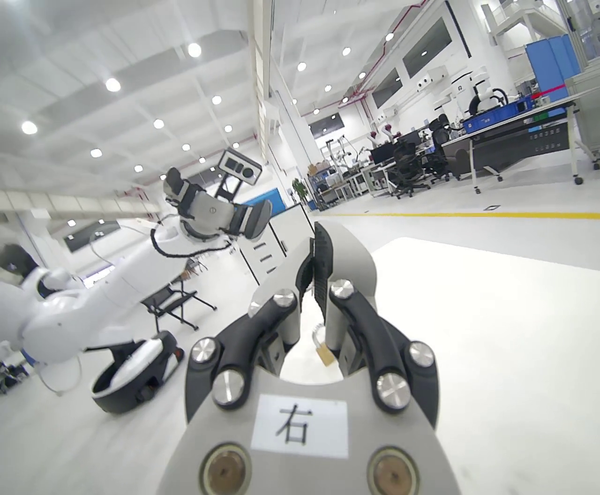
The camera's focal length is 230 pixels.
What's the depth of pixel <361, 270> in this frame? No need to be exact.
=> The depth is 0.09 m.
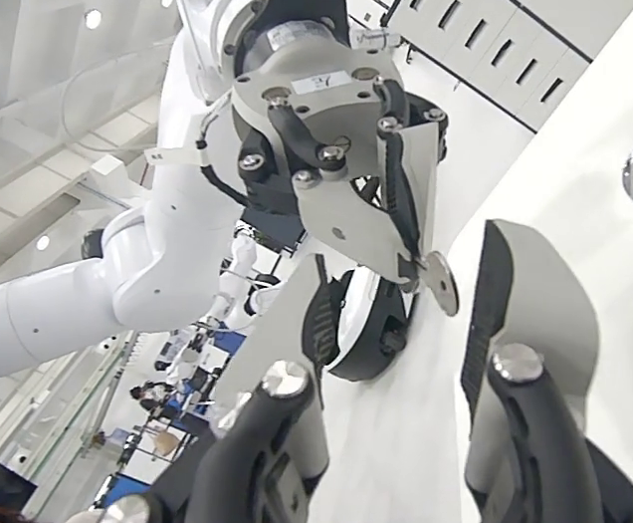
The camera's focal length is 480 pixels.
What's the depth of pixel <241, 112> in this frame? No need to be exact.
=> The depth is 0.20 m.
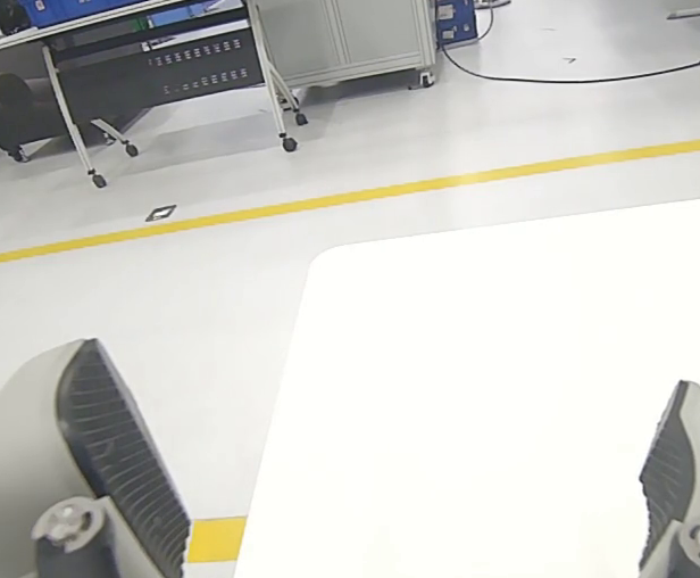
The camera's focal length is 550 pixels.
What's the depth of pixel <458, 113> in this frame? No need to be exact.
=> The depth is 2.63 m.
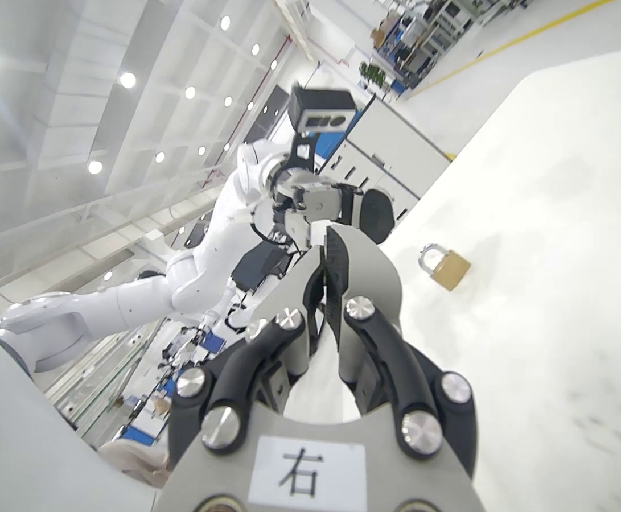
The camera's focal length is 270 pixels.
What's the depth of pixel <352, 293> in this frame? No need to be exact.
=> The depth is 0.10 m.
